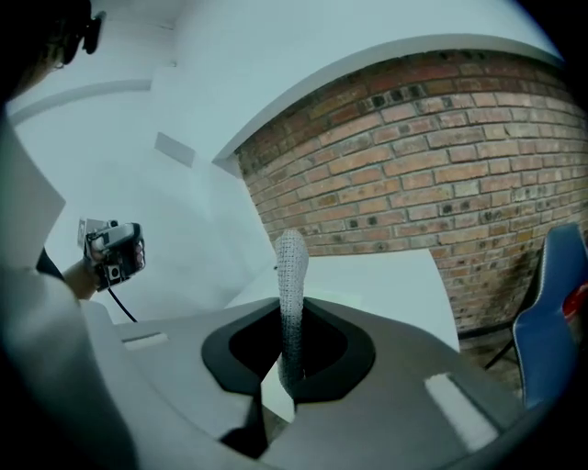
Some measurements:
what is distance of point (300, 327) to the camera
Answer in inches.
3.3 in.
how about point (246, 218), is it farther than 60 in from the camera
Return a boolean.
False
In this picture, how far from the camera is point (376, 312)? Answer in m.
0.316 m.
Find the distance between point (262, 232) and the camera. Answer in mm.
831 mm.
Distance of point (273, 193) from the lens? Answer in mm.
692 mm.
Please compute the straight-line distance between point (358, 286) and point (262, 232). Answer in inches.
23.9 in.
